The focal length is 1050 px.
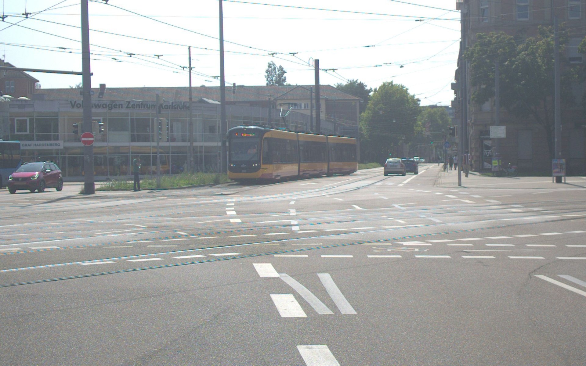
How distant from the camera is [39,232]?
2125cm

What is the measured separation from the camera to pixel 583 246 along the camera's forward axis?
1727 cm

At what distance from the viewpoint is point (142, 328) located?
941 centimetres

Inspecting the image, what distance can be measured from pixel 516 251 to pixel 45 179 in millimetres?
39230

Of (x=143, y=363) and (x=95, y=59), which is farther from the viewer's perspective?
(x=95, y=59)

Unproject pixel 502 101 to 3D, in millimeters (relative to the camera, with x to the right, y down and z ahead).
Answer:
(15627, -5709, 77169)

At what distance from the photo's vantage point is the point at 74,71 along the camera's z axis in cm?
4644

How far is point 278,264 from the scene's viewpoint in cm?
1431

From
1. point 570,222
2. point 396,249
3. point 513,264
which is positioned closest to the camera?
point 513,264

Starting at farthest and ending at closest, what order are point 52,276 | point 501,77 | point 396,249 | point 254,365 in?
point 501,77, point 396,249, point 52,276, point 254,365

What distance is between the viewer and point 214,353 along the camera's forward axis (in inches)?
327

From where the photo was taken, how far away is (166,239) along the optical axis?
61.0 ft

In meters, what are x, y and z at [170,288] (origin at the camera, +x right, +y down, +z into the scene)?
(-1.38, 1.24, 11.94)

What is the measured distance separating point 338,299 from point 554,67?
65127 millimetres

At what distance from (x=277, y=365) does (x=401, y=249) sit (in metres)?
8.75

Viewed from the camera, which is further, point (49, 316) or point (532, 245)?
point (532, 245)

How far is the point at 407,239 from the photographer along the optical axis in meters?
18.2

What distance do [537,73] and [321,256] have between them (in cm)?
5949

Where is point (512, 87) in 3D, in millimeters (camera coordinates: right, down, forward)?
(16072, -6598, 75871)

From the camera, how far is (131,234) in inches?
794

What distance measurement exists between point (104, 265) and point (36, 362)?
6470 mm

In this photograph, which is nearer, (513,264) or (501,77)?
(513,264)

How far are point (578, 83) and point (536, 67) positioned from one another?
5.14 metres
